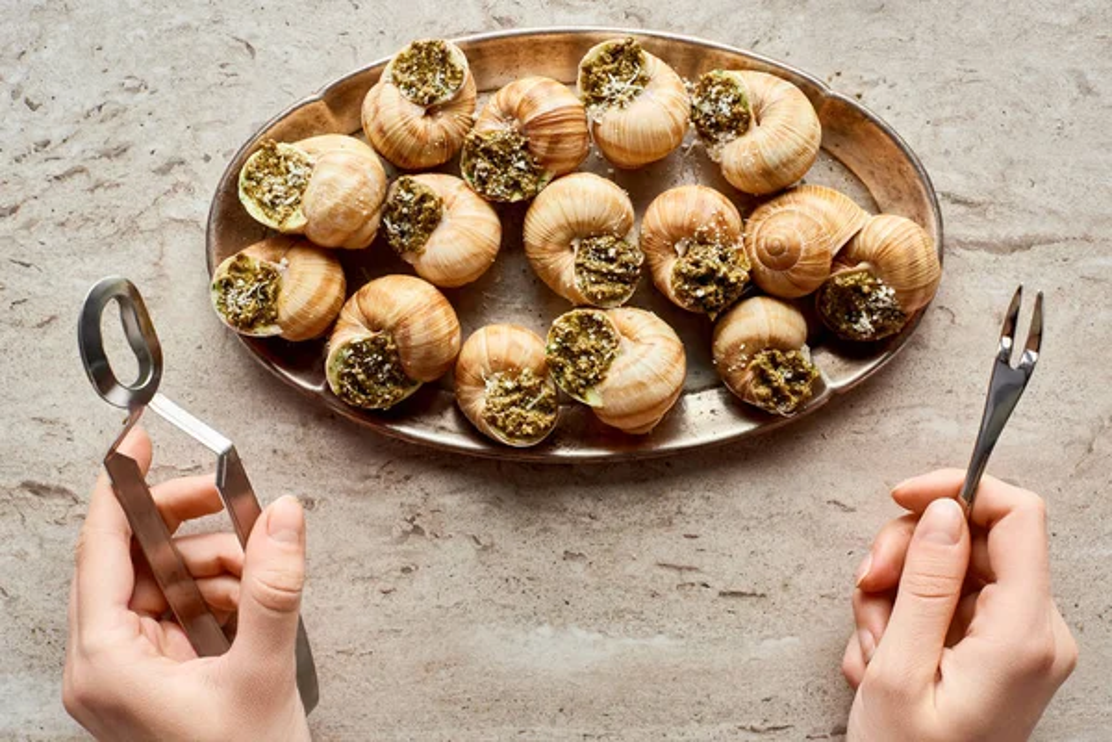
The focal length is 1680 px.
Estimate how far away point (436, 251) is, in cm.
53.5
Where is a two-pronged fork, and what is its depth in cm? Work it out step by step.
Pixel: (1003, 390)
Endpoints: (966, 511), (1040, 292)
Apparent span = √((1040 − 966)² + (511 − 292)²) = 231 px
Real span ≈ 6.9 cm
Depth = focal length × real span / apparent span = 1680 × 6.9 / 231 = 50.2 cm
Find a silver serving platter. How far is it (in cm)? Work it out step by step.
Pixel: (534, 307)
Endpoints: (212, 268), (940, 217)
Apparent span = √((940 − 212)² + (268 − 217)²) = 730 px
Real span ≈ 24.2 cm
Depth = focal length × real span / apparent span = 1680 × 24.2 / 730 = 55.7 cm
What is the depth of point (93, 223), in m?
0.569
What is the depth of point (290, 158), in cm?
53.6
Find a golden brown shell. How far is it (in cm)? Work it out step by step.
Pixel: (332, 193)
Endpoints: (243, 204), (384, 184)
Apparent span = √((384 − 243)² + (204 − 184)²) = 142 px
Real span ≈ 4.5 cm
Depth = focal length × real span / apparent span = 1680 × 4.5 / 142 = 53.2 cm
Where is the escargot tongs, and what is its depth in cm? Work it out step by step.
Pixel: (138, 486)
Endpoints: (93, 286), (308, 709)
Apparent span = √((308 − 93)² + (709 − 286)²) = 475 px
Real span ≈ 14.4 cm
Depth = focal length × real span / apparent span = 1680 × 14.4 / 475 = 50.9 cm
